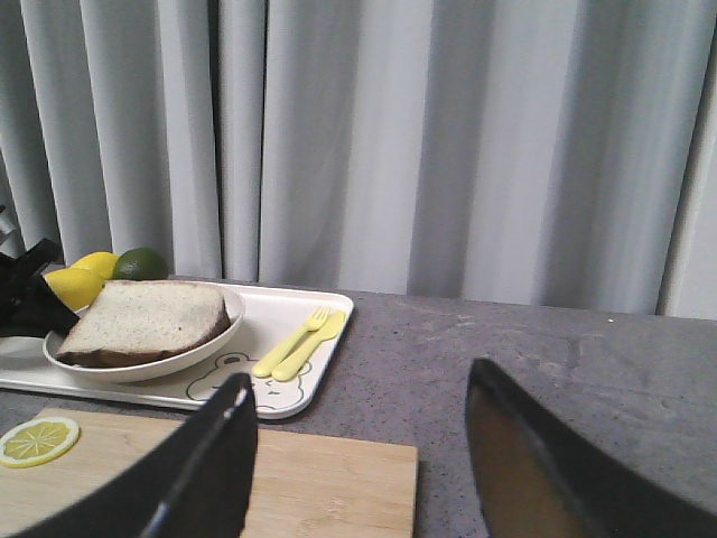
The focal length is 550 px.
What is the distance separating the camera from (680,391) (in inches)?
21.79

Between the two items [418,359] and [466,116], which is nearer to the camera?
[418,359]

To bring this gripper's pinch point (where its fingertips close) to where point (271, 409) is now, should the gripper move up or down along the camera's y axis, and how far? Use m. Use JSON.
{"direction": "down", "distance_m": 0.109}

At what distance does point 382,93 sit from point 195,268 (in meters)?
0.37

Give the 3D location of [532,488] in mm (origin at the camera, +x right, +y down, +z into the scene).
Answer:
(24, 32, 77)

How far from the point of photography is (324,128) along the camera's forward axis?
0.76 meters

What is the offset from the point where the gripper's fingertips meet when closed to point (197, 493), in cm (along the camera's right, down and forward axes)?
(-2.4, 0.0, -4.1)

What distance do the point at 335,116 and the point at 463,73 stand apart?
0.18m

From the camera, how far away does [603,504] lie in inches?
2.53

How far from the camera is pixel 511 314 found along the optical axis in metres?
0.72

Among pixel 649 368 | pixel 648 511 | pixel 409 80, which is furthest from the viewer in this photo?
pixel 409 80

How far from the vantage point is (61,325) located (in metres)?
0.56

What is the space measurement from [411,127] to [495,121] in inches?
4.32

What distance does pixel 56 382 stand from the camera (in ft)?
1.80

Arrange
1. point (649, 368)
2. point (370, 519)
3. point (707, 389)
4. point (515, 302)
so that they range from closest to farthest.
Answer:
1. point (370, 519)
2. point (707, 389)
3. point (649, 368)
4. point (515, 302)

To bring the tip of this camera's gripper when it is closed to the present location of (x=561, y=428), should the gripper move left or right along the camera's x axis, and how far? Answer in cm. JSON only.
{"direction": "right", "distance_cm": 2.9}

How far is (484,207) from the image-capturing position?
75.9 cm

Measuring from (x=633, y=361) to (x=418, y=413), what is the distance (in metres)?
0.27

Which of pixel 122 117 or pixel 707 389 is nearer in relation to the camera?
pixel 707 389

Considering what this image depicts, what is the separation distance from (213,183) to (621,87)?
1.784 feet

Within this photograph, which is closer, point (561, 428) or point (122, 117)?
point (561, 428)

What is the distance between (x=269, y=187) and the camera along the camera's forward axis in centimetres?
75.9

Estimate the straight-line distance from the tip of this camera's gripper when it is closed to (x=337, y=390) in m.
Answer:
0.44

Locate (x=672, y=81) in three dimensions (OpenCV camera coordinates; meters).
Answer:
(0.367, -0.202, 0.642)

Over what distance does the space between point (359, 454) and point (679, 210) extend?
51.9 centimetres

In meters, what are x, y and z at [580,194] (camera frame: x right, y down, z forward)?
(0.294, -0.080, 0.722)

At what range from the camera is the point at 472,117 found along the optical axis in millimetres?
726
